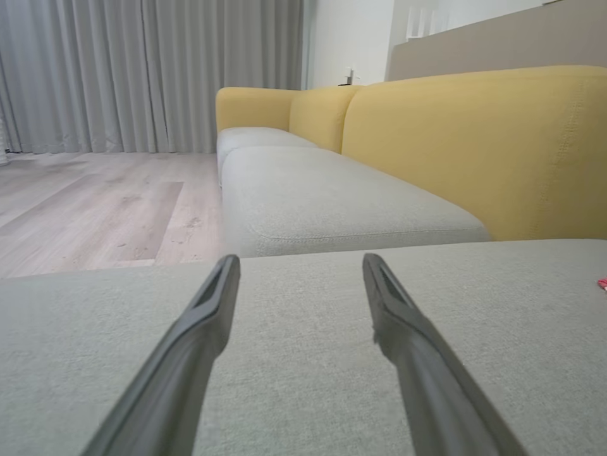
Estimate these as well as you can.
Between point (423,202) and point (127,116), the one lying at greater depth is point (127,116).
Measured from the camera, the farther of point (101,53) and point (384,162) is point (101,53).
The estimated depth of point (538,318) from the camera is twenty-seven centimetres.
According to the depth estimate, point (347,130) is one hundred fifty-five centimetres from the camera.
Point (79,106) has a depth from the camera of two hundred ninety-six centimetres.
